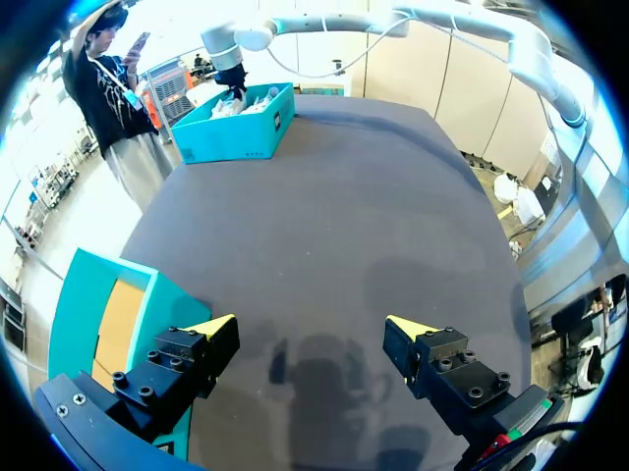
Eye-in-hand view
Range to the surface at x=143, y=277?
(1) 0.064 metres
(2) 0.112 metres
(3) 0.195 metres
(3) 0.195 metres
Which is nearest the camera out of the surface at x=315, y=260 and the surface at x=240, y=74?
(1) the surface at x=240, y=74
(2) the surface at x=315, y=260
(2) the surface at x=315, y=260
Tell me the distance from the camera to the surface at x=317, y=409.
(1) 0.452 metres
(2) 0.098 metres
(3) 0.211 metres
(4) 0.046 metres
(3) 0.211 metres
